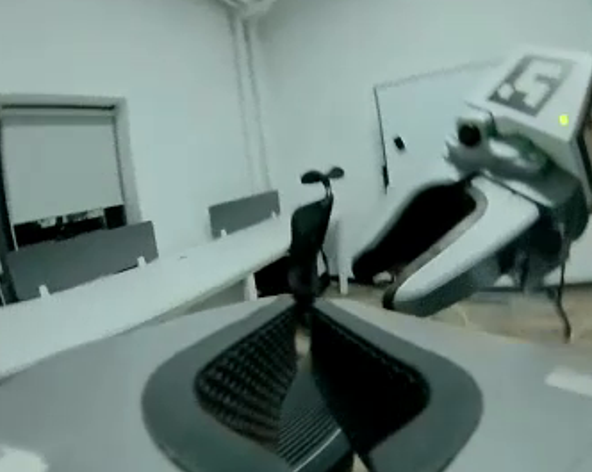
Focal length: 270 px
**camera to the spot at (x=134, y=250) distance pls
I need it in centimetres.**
146.3 cm from the camera.

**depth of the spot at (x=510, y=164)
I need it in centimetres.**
13.7 cm.

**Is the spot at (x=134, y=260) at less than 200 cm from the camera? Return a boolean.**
true

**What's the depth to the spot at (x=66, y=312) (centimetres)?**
It's roughly 95.5 cm from the lens.

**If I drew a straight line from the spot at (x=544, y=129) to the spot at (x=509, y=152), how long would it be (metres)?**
0.029 m or so.

